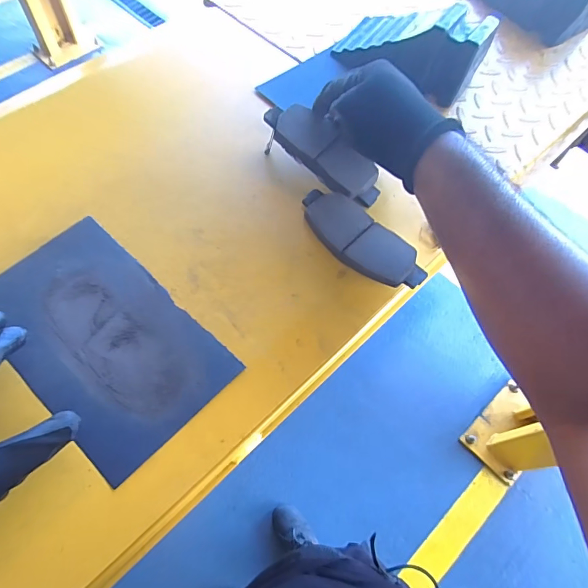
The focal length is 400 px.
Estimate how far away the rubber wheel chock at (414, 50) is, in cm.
49.3
